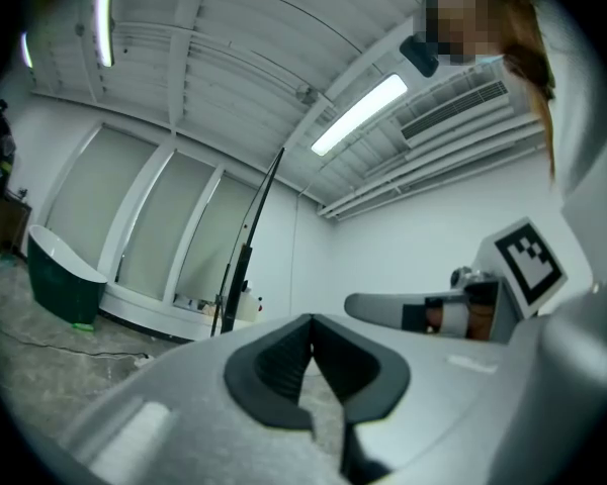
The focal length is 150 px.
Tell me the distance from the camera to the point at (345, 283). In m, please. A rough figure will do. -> 2.1 m.
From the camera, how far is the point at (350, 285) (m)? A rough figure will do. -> I'd say 2.0 m.
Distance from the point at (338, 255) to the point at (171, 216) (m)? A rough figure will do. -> Roughly 2.5 m in a straight line.
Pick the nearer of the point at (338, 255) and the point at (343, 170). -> The point at (343, 170) is in front.
